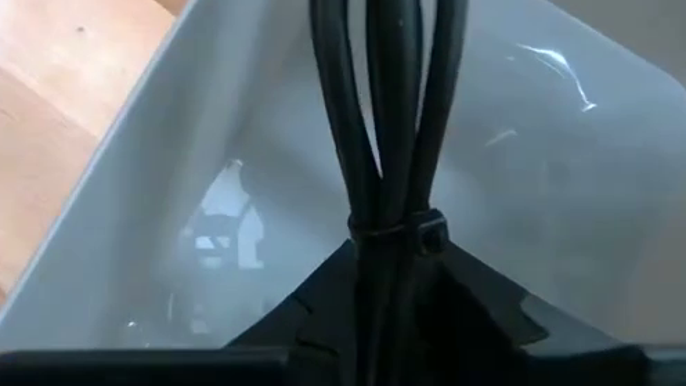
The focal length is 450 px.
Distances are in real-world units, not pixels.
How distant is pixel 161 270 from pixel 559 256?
11.6 centimetres

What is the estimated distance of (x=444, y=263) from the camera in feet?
0.291

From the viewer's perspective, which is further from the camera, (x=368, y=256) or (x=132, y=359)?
(x=368, y=256)

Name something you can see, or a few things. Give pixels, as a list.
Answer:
- black USB-C cable [382, 93]

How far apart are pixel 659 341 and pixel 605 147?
5.9 cm

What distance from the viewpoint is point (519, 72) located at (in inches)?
5.01

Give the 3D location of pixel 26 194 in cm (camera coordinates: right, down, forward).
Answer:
(-9.2, 0.0, 13.3)

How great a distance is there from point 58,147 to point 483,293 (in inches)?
4.91

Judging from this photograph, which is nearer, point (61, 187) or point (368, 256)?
point (368, 256)

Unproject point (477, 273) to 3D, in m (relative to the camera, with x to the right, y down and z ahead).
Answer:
(0.025, 0.015, 0.083)

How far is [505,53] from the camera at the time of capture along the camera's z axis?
0.127m

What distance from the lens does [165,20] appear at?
13.1 centimetres

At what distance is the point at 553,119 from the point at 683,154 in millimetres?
41

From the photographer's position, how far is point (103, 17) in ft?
0.430

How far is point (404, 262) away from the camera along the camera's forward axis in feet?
0.298

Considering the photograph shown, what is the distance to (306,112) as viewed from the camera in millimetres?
127

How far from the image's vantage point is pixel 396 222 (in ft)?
0.300

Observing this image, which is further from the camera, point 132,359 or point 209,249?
point 209,249
